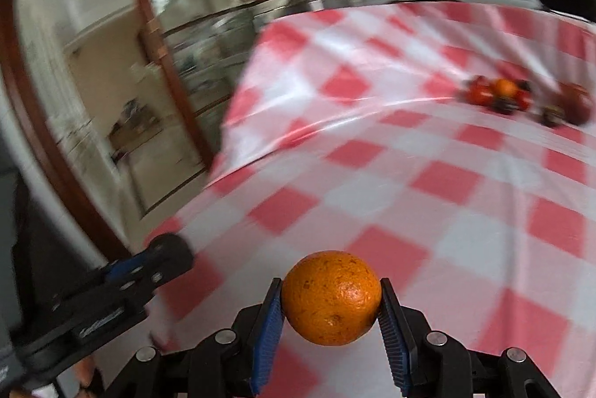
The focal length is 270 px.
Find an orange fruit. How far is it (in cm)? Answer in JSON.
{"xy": [330, 293], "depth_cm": 9.8}
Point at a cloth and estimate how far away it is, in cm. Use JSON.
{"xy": [523, 234], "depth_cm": 17.1}
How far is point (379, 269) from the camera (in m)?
0.183
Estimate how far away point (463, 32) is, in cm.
36.4
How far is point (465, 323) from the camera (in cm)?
13.7
